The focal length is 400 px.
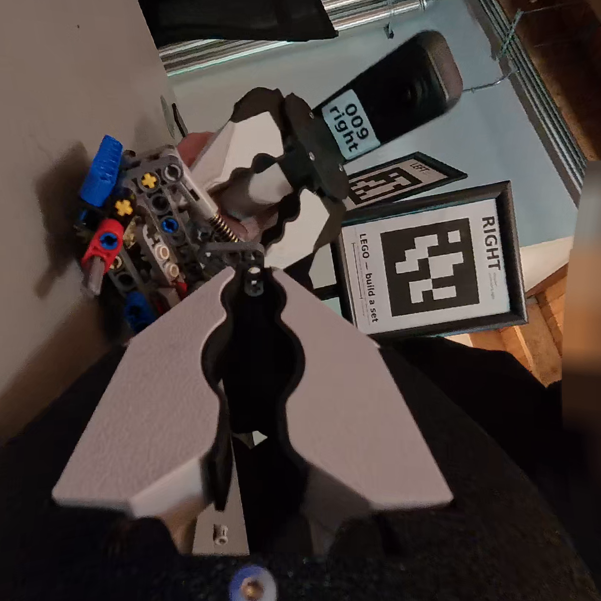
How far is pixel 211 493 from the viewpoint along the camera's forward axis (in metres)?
0.070

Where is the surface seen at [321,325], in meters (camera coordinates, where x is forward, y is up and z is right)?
(0.105, -0.007, 0.004)

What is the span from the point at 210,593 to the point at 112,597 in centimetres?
1.2

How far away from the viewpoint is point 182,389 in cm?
8.1

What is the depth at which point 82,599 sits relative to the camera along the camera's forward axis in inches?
1.76

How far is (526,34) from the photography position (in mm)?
3467

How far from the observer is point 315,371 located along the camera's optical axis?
0.294 feet

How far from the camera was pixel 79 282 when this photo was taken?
12.7cm

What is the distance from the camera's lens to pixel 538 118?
3.168 m

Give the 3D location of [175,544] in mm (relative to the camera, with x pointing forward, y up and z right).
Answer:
(55, -35, -18)

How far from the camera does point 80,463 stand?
6.4 centimetres

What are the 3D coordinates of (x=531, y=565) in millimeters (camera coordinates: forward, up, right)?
(59, -37, 32)

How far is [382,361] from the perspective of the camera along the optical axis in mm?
95
